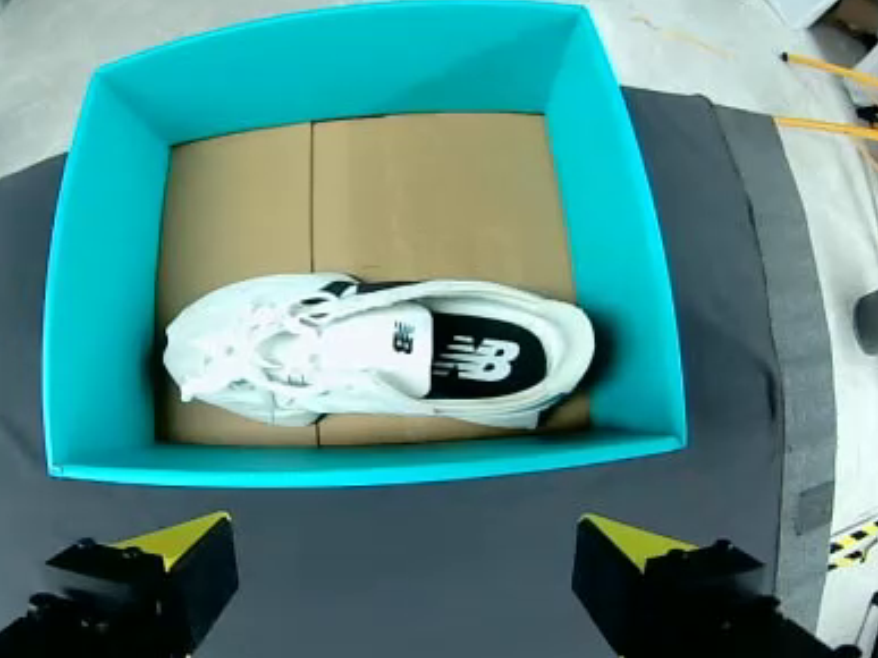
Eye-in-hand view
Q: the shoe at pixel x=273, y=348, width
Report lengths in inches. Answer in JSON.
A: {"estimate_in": 2.9}
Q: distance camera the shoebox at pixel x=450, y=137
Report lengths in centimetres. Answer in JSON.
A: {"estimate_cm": 38.3}
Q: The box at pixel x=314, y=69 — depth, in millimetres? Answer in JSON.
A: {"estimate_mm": 313}
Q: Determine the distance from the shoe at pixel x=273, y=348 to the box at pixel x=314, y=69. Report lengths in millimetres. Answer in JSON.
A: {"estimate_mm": 215}
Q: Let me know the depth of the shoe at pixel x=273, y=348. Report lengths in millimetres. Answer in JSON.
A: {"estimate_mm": 282}
